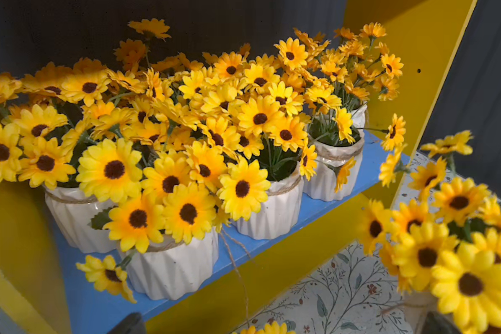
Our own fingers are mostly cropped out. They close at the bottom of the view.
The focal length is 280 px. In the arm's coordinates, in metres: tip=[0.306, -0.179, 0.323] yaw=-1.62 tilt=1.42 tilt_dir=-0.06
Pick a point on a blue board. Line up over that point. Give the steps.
Blue board: at (97, 306)
Going straight down, the gripper lands: below the image
Offset right in the image ~ -0.159 m
Offset up in the image ~ 0.091 m
Image right, in the arm's axes = (cos(yaw), sin(yaw)) = (cos(-1.62), sin(-1.62)) = (-0.049, -0.999)
Image up, in the arm's axes = (-sin(yaw), cos(yaw)) = (0.999, -0.049)
Move = offset right * image right + offset up * image up = -0.159 * (-0.049, -0.999) + 0.091 * (0.999, -0.049) = (0.099, 0.154) m
New position = tip + move = (0.306, -0.179) + (0.099, 0.154) = (0.405, -0.025) m
Distance to move = sqrt(0.099**2 + 0.154**2) = 0.183 m
Lined up already (within 0.02 m)? 0.183 >= 0.02, so no
